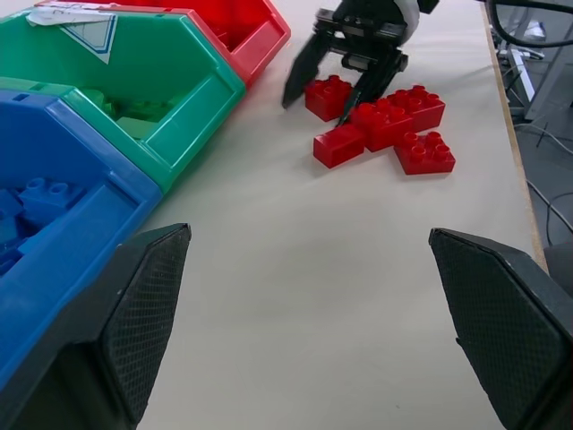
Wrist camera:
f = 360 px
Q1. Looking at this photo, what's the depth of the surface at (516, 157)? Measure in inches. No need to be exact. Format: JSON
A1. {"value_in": 9}

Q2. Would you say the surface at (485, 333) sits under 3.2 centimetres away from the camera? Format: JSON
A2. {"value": false}

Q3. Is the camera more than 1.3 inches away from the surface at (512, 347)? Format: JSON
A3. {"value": true}

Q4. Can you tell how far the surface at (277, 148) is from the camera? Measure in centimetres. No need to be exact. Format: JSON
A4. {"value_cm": 26}

